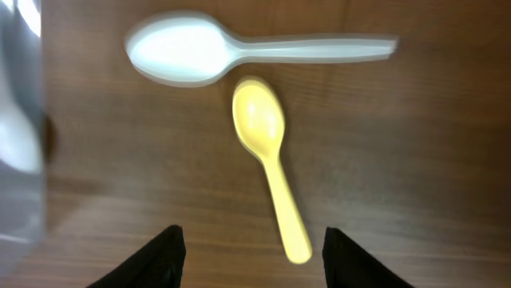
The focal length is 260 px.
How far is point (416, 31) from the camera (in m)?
0.172
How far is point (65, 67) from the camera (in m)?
0.170
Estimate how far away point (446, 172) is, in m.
0.206
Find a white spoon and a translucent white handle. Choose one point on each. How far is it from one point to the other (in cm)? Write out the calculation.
White spoon: pixel (185, 50), depth ~ 16.0 cm
Translucent white handle: pixel (318, 50), depth ~ 17.3 cm
Gap in the image plane ~ 8.5 cm
Depth gap = 17.3 - 16.0 = 1.3 cm
Straight-line distance = sqrt(gap in the image plane**2 + depth gap**2) = sqrt(8.5**2 + 1.3**2) = 8.6 cm
